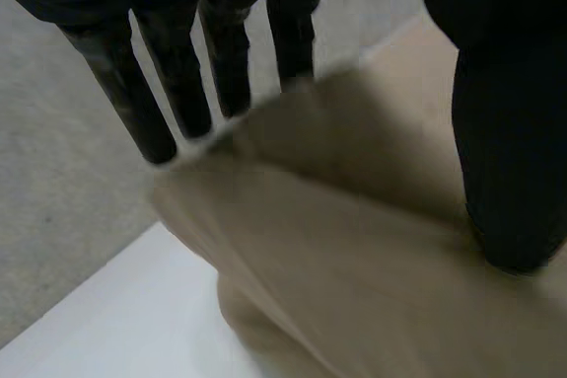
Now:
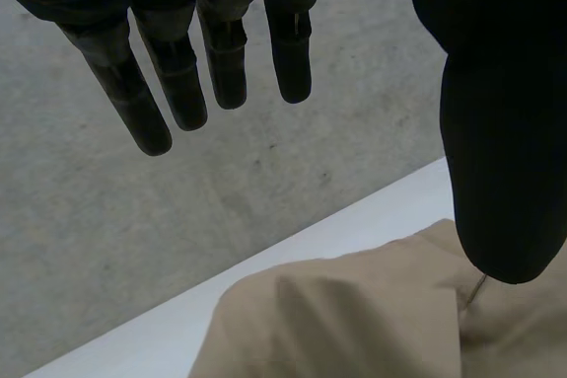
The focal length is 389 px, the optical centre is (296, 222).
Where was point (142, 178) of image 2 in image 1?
[59, 106]
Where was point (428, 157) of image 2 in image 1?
[380, 32]
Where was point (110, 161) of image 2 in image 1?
[11, 90]
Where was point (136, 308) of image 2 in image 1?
[97, 258]
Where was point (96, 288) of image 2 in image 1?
[43, 247]
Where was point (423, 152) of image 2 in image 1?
[374, 27]
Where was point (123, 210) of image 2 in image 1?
[48, 150]
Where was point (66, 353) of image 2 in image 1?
[31, 324]
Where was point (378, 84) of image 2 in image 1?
out of view
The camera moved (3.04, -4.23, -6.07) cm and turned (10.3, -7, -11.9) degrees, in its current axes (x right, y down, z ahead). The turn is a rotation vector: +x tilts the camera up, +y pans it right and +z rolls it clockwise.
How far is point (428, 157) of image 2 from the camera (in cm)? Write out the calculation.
Same point in image 1: (380, 32)
Lens distortion: small
Corrected for the turn = (380, 32) rotated by (-10.3, 7, 11.9) degrees = (454, 132)
Parallax in x = 454 - 428 = 26 px
Pixels from centre = 454 - 296 = 158 px
Depth = (focal length * move right - pixels from centre * move ahead) / parallax = (389 * 3.04 - 158 * (-6.07)) / 26 = (1182.56 - (-959.06)) / 26 = 2141.62 / 26 = 82.4 cm
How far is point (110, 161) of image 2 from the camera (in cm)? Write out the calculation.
Same point in image 1: (11, 90)
Lens distortion: small
Corrected for the turn = (11, 90) rotated by (-10.3, 7, 11.9) degrees = (112, 126)
Parallax in y = 126 - 161 = -35 px
Pixels from centre = 126 - 222 = -96 px
Depth = (focal length * move down - pixels from centre * move ahead) / parallax = (389 * (-4.23) - (-96) * (-6.07)) / (-35) = (-1645.47 - 582.72) / (-35) = -2228.19 / (-35) = 63.7 cm
